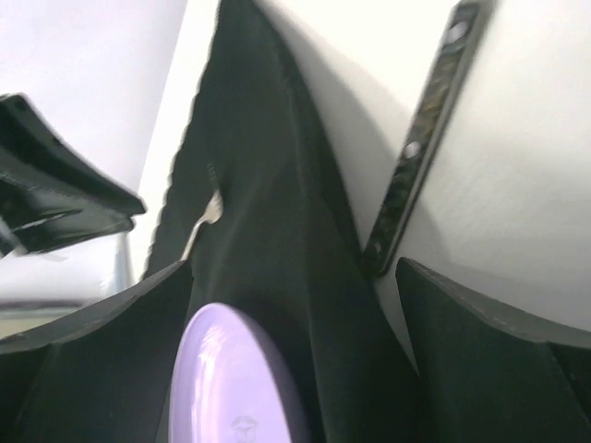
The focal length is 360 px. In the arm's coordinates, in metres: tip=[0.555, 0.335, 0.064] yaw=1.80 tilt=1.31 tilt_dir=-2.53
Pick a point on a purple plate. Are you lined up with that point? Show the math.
Purple plate: at (233, 391)
Going straight down, the gripper lands at: (322, 271)
Error right in the image: about -0.135 m
Error up in the image: about -0.075 m
Image right, in the arm's axes = (cos(yaw), sin(yaw)) = (cos(1.80), sin(1.80)) = (-0.227, 0.974)
Image up, in the arm's axes = (-sin(yaw), cos(yaw)) = (-0.974, -0.227)
Move = error right * image right + error up * image up = -0.135 * (-0.227, 0.974) + (-0.075) * (-0.974, -0.227) = (0.104, -0.114) m
Target = tip + move = (0.555, 0.335) + (0.104, -0.114) = (0.659, 0.221) m
Length of the move = sqrt(0.104^2 + (-0.114)^2) = 0.154 m
Lined up (within 0.02 m)? 0.154 >= 0.02, so no
